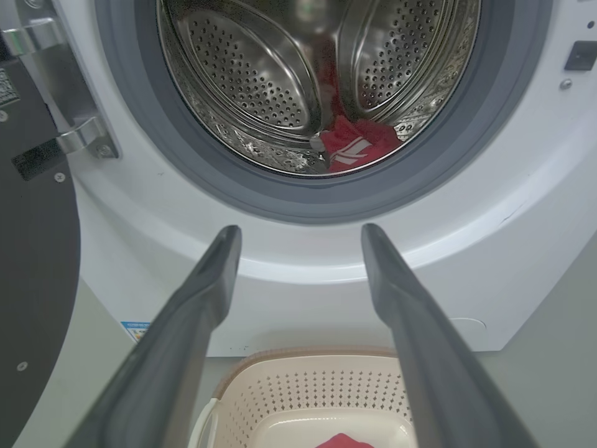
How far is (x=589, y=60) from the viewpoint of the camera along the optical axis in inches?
8.85

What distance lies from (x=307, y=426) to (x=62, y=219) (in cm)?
42.8

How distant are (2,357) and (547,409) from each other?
0.678 meters

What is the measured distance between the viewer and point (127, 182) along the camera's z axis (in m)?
0.318

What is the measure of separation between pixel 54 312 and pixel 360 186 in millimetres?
314

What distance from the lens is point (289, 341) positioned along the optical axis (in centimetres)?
48.7

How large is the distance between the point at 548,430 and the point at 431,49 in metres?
0.675

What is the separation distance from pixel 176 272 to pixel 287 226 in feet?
0.485

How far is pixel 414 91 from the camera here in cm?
61.0

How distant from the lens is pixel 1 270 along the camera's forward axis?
21.6 cm

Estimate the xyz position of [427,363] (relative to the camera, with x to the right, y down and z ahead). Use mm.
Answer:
(26, 28, 62)

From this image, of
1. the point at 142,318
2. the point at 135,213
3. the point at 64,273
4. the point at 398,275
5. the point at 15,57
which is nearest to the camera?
the point at 398,275

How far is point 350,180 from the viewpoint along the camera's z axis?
36.9cm

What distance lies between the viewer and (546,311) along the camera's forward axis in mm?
579

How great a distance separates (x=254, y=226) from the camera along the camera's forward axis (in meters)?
0.355

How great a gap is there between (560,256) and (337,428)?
38.3 centimetres

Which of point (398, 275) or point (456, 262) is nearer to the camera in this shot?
point (398, 275)

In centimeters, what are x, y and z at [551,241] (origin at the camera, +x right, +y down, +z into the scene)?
(28.4, 1.9, 32.9)

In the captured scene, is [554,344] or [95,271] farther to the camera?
[554,344]

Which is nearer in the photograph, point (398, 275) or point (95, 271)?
point (398, 275)

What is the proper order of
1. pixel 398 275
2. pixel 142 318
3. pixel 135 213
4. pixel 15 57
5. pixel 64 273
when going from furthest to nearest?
pixel 142 318
pixel 135 213
pixel 64 273
pixel 15 57
pixel 398 275

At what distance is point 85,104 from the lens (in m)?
0.260

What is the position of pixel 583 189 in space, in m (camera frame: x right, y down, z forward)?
(0.278, -0.034, 0.282)
